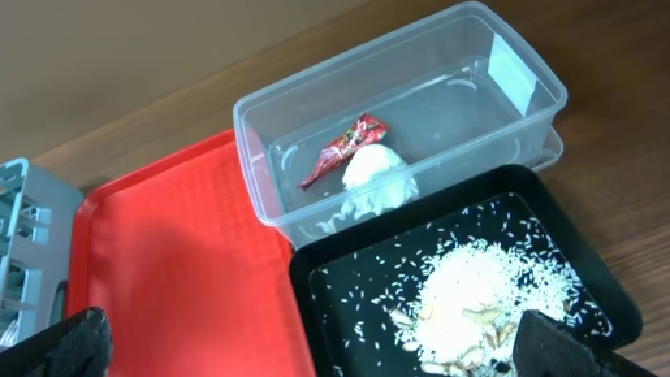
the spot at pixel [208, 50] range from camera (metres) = 0.670
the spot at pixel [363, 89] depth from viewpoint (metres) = 0.536
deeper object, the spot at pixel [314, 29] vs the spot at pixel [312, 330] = spot at pixel [314, 29]
